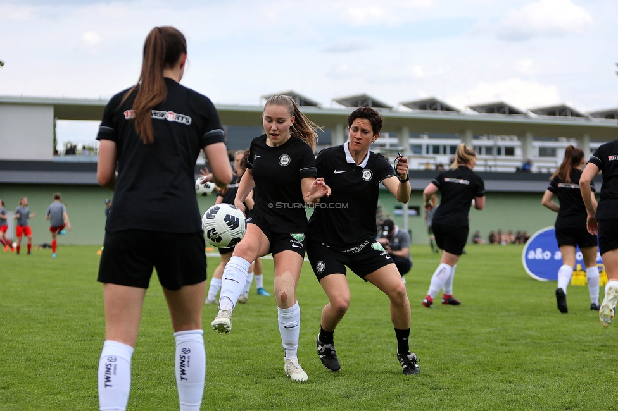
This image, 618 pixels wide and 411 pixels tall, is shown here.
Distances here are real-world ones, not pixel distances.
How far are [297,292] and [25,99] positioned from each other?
34175 mm

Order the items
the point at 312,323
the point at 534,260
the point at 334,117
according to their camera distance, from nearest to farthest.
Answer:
the point at 312,323
the point at 534,260
the point at 334,117

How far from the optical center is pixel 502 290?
1304 cm

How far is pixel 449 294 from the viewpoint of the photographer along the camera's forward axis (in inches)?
405

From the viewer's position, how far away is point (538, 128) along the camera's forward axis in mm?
52719

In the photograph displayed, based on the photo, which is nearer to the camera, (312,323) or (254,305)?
(312,323)

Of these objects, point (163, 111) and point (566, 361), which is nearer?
point (163, 111)

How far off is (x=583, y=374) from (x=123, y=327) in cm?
391

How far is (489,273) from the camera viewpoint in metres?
17.6

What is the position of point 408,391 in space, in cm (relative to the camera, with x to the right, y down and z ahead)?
(74, 138, 474)

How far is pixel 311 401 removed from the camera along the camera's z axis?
4418mm

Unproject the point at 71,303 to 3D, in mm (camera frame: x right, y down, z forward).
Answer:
(-3475, 1433, 9352)

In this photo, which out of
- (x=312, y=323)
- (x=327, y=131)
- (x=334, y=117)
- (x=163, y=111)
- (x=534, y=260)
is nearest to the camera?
(x=163, y=111)

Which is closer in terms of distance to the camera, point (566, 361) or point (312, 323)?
point (566, 361)

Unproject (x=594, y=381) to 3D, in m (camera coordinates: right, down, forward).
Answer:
(2.24, 1.38, 5.00)

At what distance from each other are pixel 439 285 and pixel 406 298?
4.68 metres

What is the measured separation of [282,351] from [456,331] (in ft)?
8.06

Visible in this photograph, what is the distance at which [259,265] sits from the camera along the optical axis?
10.9 m

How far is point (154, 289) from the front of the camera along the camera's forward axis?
11.7 metres

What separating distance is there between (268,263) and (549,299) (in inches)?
398

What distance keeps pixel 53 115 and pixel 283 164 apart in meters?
41.2

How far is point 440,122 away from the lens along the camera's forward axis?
49375 millimetres

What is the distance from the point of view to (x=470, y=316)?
29.5ft
